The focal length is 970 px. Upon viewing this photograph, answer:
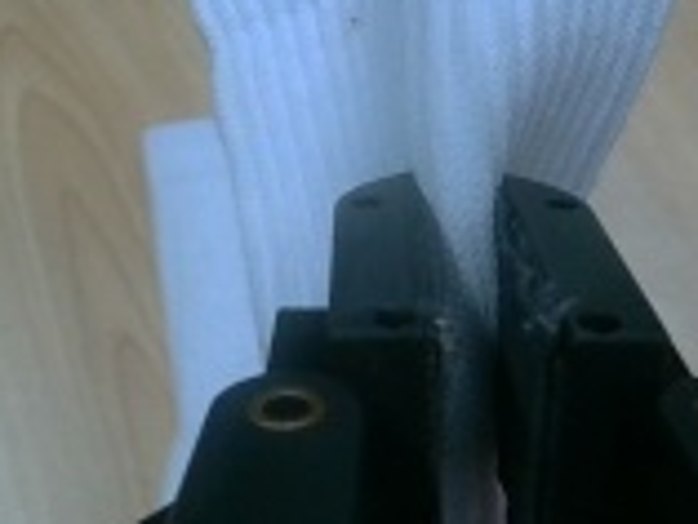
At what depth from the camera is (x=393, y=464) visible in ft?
0.26

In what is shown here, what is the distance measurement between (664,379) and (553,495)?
0.043 feet

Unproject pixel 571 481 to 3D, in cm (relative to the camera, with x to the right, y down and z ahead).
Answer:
(1.8, 1.8, 7.9)

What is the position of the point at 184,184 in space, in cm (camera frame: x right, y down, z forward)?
(-4.5, -2.2, 26.9)

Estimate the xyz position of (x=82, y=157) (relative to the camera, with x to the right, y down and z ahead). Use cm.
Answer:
(-7.7, -3.0, 28.0)

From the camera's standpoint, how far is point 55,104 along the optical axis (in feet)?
0.95

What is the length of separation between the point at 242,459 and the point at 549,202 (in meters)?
0.05

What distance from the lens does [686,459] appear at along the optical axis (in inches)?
2.63

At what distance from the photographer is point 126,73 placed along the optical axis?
29.4 cm

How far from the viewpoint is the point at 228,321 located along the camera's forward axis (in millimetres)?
249

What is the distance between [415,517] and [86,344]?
7.32 inches

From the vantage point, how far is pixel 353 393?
0.242 feet

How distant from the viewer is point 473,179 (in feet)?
0.35

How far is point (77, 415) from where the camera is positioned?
243 mm

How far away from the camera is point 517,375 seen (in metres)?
0.09
